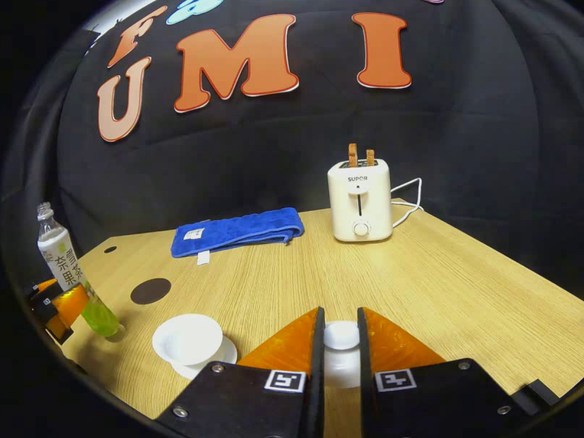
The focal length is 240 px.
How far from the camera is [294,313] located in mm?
301

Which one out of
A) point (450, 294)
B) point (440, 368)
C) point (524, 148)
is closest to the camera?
point (440, 368)

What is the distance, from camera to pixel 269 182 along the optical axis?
27.69 inches

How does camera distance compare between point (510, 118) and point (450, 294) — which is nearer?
point (450, 294)

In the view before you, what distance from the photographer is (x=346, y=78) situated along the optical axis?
1.828 ft

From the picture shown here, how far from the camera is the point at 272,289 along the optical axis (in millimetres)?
372

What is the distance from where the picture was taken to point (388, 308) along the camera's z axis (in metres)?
0.268

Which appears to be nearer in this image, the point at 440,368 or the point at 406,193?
the point at 440,368

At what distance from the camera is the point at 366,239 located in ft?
1.583

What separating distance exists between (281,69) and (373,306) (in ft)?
2.270

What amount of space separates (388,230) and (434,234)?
118 mm

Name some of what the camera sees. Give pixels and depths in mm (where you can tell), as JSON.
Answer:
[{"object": "wooden table", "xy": [451, 296], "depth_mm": 248}, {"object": "open white teacup", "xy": [188, 340], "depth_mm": 188}, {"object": "upright labelled plastic bottle", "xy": [63, 264]}, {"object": "small white porcelain lid", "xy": [341, 338], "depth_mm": 116}]

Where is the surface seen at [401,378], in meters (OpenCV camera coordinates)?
(0.037, 0.070, 0.061)

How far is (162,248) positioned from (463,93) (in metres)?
1.136

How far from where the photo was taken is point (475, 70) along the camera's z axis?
44.1 cm

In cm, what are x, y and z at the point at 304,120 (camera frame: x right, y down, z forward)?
(2.8, -32.5, 62.1)

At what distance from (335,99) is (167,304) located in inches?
27.92

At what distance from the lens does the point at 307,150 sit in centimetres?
66.4
